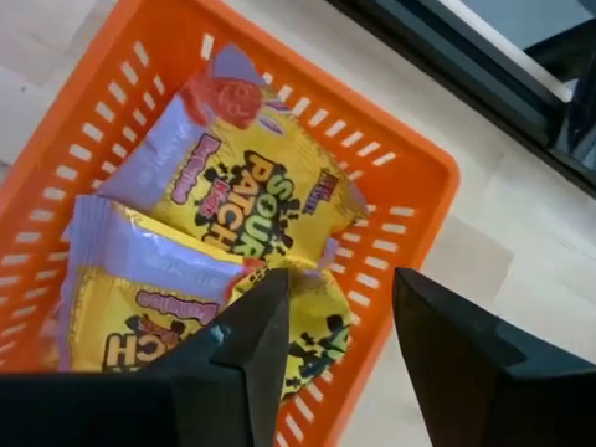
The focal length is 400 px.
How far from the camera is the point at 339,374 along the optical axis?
0.13m

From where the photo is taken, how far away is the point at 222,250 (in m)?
0.14

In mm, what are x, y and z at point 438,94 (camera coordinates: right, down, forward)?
(68, -62, 191)

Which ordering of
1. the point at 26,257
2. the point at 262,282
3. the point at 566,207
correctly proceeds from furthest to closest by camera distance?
1. the point at 566,207
2. the point at 26,257
3. the point at 262,282

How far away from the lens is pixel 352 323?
0.453 ft

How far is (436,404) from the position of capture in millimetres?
80

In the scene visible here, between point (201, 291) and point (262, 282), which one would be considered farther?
point (201, 291)

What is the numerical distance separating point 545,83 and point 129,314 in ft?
0.68

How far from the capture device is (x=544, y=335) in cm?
20.8

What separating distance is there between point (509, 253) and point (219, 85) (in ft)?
0.54

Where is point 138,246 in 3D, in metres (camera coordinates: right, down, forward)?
(-0.049, 0.007, 0.125)

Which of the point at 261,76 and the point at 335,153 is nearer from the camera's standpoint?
the point at 261,76

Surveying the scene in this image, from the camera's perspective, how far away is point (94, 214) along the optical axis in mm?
123

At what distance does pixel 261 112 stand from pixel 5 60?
3.86 inches

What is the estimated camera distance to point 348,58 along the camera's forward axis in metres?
0.18

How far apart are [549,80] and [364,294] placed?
15.2 centimetres

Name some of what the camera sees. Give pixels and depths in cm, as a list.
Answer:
- orange bin [420,154]: 13.1 cm
- yellow packets [272,204]: 14.5 cm

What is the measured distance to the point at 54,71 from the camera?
0.505ft
